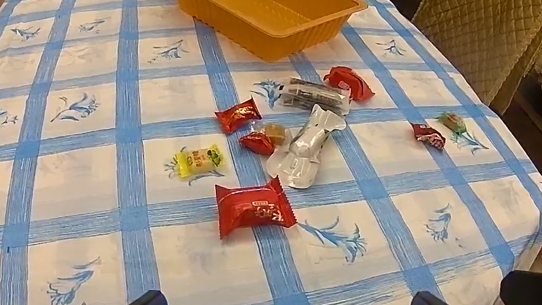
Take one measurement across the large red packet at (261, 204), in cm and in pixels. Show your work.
True span: about 6.4 cm
Edges: (217, 212), (288, 200)
Span in pixels = sqrt((288 - 217)^2 + (212 - 200)^2) = 72 px
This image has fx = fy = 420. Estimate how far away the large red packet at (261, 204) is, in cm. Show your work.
Depth = focal length * true span / span in pixels = 420 * 6.4 / 72 = 37.3 cm
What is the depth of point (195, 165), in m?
0.401
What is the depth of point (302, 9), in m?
0.669
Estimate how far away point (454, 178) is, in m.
0.470
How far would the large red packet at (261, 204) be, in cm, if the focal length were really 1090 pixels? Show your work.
Depth = focal length * true span / span in pixels = 1090 * 6.4 / 72 = 96.9 cm
